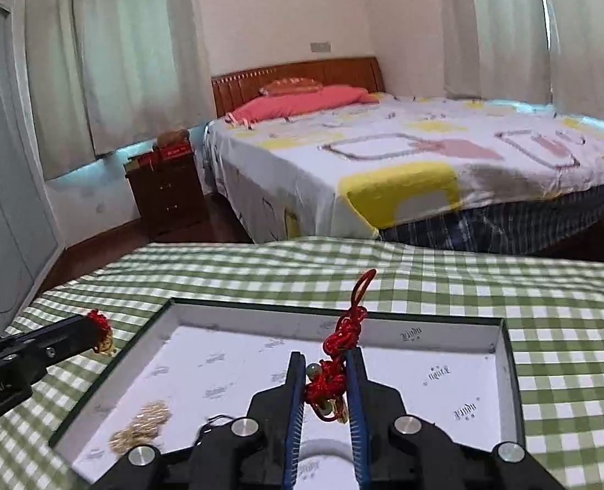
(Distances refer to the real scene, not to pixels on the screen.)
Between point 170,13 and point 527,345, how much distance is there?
2624mm

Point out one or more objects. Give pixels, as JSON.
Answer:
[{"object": "box", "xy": [335, 313]}, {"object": "gold chain", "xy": [142, 423]}]

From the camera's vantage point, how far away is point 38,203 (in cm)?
187.8

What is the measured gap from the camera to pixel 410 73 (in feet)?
7.410

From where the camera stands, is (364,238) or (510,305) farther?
(364,238)

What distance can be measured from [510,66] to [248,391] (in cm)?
187.4

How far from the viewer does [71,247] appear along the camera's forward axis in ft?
7.329

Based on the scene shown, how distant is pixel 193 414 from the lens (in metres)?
0.242

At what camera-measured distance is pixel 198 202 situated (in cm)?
215.1

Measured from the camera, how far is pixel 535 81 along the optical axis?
1229 millimetres

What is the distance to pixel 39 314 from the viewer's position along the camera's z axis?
1.475 ft

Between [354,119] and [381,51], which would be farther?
[381,51]

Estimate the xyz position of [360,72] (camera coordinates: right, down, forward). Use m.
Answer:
(0.460, -1.454, 2.540)

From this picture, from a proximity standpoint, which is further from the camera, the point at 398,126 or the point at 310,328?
the point at 398,126

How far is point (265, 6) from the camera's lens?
84.60 inches

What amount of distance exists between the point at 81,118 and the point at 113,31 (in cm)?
65.4

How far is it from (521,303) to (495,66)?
5.740 feet

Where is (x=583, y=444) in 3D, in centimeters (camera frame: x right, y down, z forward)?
(19.6, 13.4, 14.1)
